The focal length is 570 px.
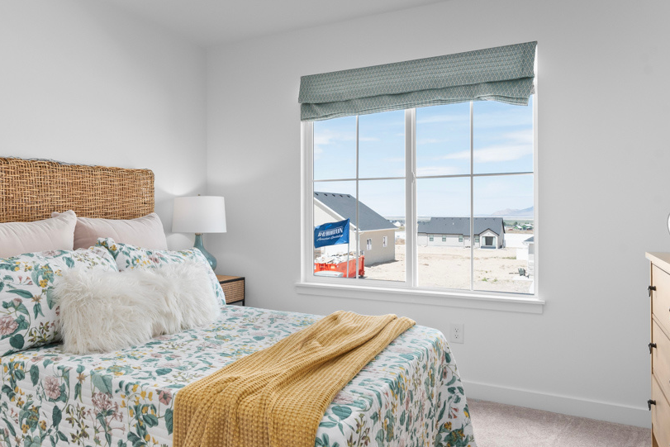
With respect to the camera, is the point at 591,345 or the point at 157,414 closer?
the point at 157,414

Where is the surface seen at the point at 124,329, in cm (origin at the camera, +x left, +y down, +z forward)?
(82, 41, 213)

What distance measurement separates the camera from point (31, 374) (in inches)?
75.0

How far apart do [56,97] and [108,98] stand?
1.40ft

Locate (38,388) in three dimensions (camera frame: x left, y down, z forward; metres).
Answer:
(1.05, 0.59, 1.88)

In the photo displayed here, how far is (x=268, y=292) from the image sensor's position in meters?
4.27

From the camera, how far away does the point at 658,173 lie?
3377 mm

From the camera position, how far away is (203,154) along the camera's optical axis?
4.42 m

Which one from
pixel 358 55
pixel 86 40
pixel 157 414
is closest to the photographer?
pixel 157 414

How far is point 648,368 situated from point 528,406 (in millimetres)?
660

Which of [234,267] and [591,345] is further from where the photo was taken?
[234,267]

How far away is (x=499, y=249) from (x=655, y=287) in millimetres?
1405

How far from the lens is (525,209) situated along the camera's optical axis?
12.2 ft

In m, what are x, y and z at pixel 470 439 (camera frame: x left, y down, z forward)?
(-0.56, 0.93, 2.59)

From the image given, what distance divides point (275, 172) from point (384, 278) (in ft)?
3.62

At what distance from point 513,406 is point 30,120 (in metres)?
3.26

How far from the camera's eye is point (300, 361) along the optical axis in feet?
6.19

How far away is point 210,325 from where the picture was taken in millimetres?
2580

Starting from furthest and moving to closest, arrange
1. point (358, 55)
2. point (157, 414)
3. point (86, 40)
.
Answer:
point (358, 55)
point (86, 40)
point (157, 414)

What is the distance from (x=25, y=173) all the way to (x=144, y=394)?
1.75 metres

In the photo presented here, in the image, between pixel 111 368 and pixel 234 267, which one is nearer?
pixel 111 368

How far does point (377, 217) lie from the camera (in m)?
4.10

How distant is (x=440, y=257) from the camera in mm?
3936
